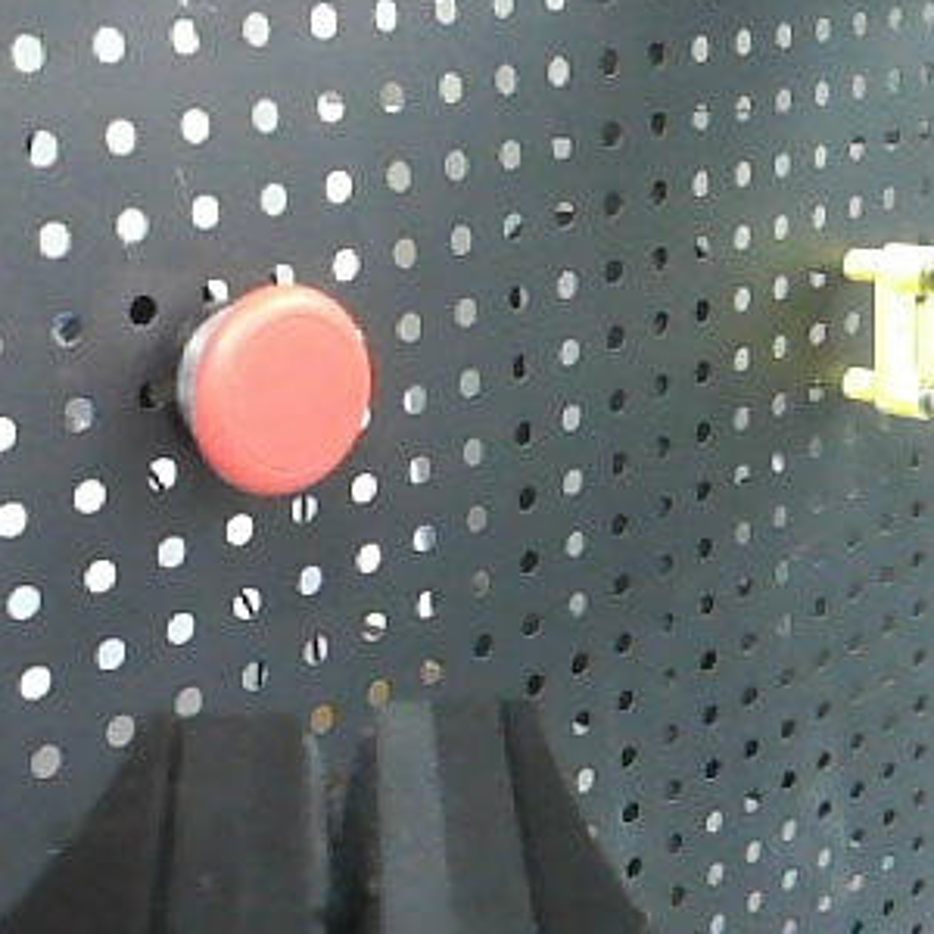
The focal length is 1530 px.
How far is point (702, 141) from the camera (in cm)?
37.2
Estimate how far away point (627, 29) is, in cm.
35.1
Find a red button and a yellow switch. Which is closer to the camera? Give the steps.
Red button: pixel (278, 365), depth ≈ 27.2 cm
Yellow switch: pixel (913, 381), depth ≈ 38.8 cm
Comparison: 27.2 < 38.8
Answer: red button
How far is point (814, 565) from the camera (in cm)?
42.7
